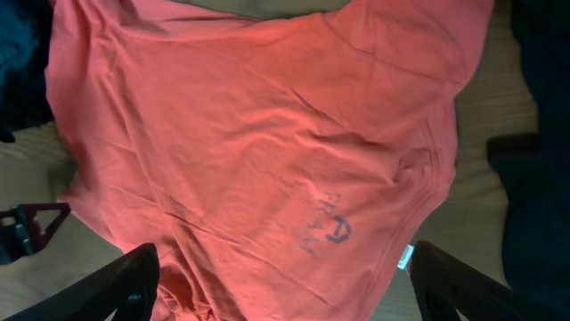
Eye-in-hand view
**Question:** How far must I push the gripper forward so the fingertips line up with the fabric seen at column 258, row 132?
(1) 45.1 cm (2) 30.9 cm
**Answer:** (2) 30.9 cm

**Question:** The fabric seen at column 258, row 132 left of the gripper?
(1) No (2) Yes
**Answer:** (2) Yes

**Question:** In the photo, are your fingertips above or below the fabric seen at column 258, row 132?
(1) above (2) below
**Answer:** (2) below

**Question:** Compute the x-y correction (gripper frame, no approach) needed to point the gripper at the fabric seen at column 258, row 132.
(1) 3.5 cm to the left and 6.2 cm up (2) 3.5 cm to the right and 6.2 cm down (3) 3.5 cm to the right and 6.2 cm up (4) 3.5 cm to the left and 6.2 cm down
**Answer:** (4) 3.5 cm to the left and 6.2 cm down

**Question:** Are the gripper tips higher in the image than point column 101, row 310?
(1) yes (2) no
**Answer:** (1) yes

